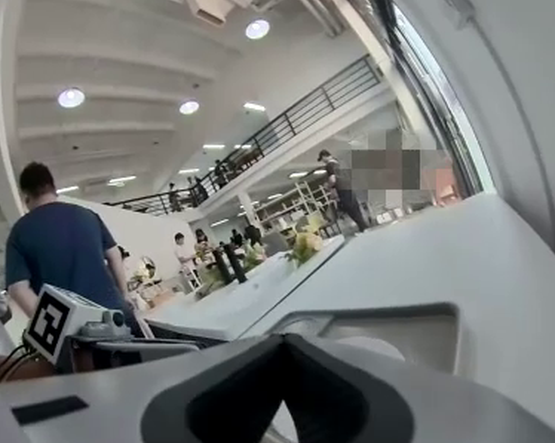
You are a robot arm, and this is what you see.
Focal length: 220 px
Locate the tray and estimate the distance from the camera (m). (399,319), 0.28 m
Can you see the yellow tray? Nope.
